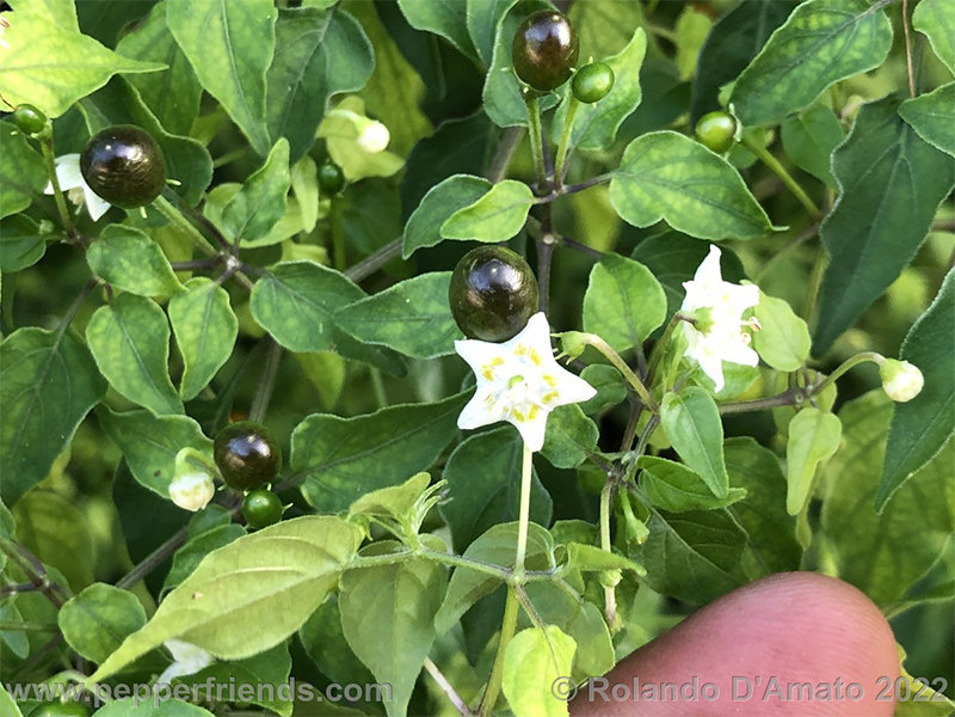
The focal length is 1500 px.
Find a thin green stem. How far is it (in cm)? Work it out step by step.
Pixel: (523, 513)
Edge pixels: (518, 580), (527, 446)
Span in pixels = √((527 - 518)² + (580 - 446)²) = 134 px
True span ≈ 1.1 cm
Distance from the camera = focal length × true span / span in pixels = 1500 × 1.1 / 134 = 12.3 cm
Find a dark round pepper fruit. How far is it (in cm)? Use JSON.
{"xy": [492, 293], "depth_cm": 12.2}
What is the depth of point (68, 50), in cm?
13.1
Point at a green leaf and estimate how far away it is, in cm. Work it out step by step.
Pixel: (248, 592)
Edge pixels: (88, 680), (358, 532)
Span in pixels = √((358 - 88)² + (680 - 532)²) = 308 px
True span ≈ 2.5 cm
Distance from the camera = focal length × true span / span in pixels = 1500 × 2.5 / 308 = 12.2 cm
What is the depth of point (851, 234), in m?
0.149
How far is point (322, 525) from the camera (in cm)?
12.5
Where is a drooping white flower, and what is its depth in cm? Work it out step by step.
Pixel: (718, 319)
Edge pixels: (710, 245), (722, 386)
Span in pixels = √((722 - 710)² + (386 - 245)²) = 142 px
True span ≈ 1.2 cm
Distance from the camera = focal length × true span / span in pixels = 1500 × 1.2 / 142 = 12.7 cm
